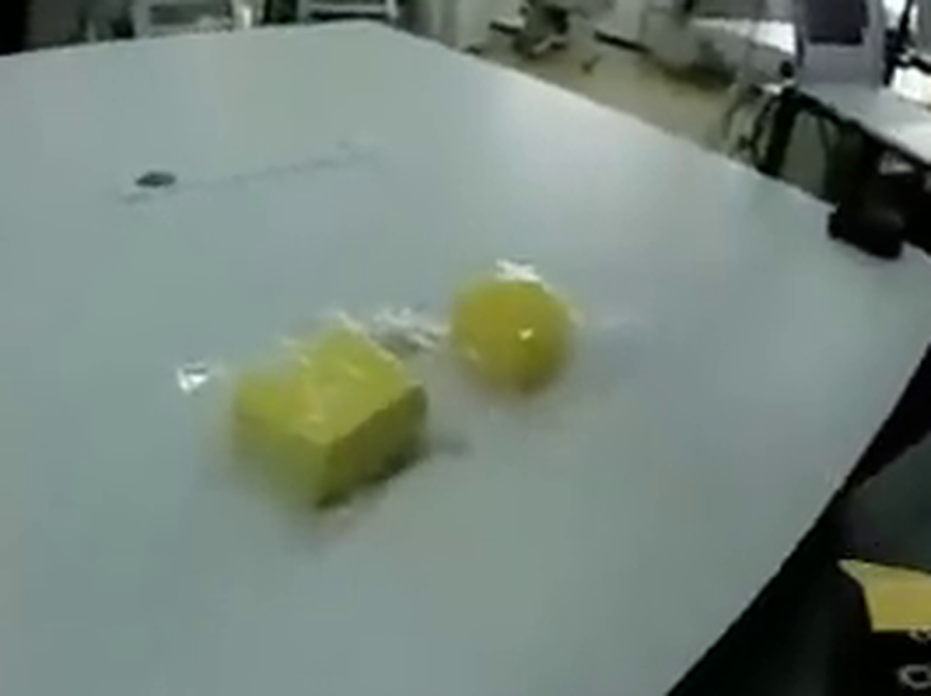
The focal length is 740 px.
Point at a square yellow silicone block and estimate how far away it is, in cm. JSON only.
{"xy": [330, 417], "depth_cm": 36.1}
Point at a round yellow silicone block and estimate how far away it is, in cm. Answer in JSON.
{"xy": [509, 320], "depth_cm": 46.7}
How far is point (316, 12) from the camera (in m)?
3.304
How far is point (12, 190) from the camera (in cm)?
62.6
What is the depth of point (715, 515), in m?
0.369
